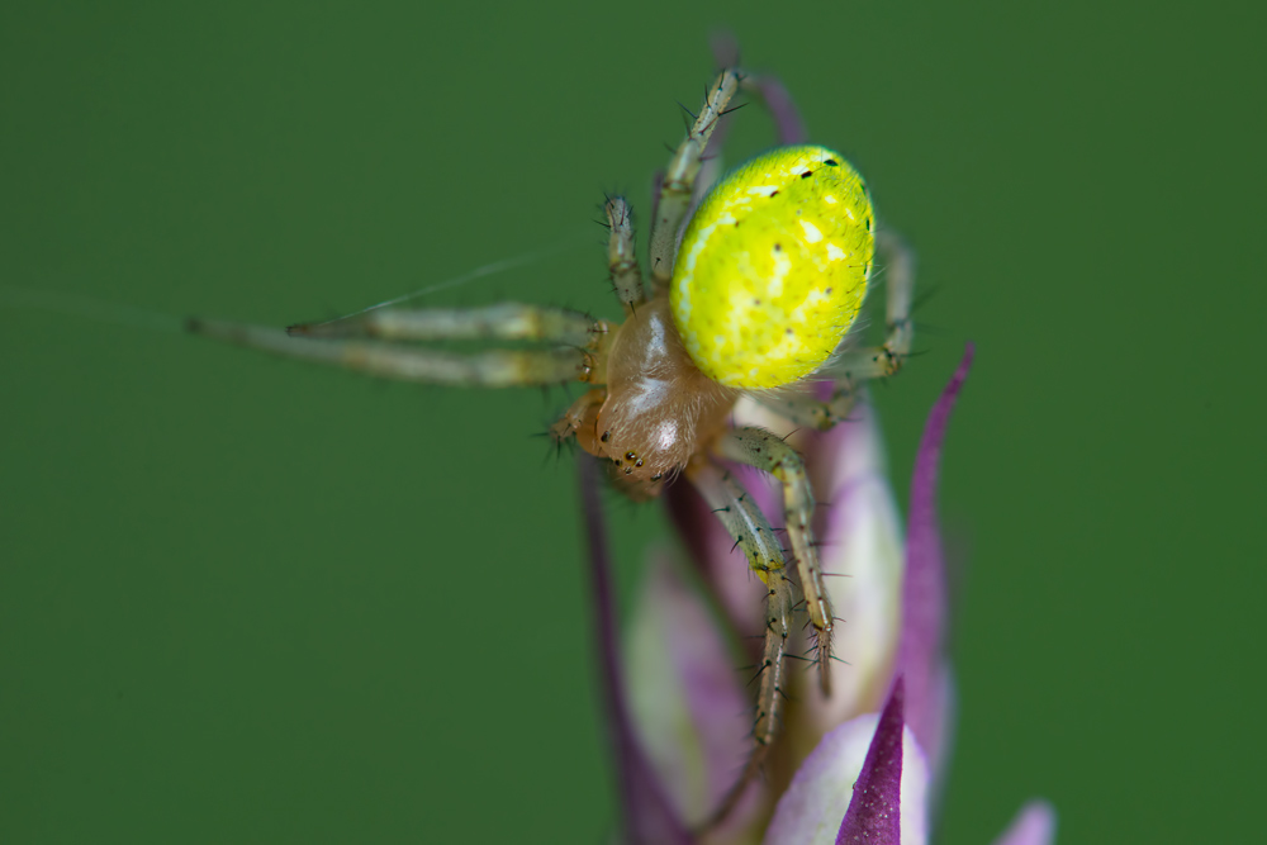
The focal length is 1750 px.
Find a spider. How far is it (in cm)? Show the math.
Pixel: (691, 351)
Edge pixels: (189, 326), (904, 356)
Size in the image = sqrt((904 - 189)^2 + (356 - 326)^2) = 716 px
Physical size: about 1.4 cm
Depth = focal length * physical size / size in the image = 1750 * 1.4 / 716 = 3.4 cm
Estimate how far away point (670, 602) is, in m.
0.035
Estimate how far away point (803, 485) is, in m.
0.034
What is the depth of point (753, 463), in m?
0.034
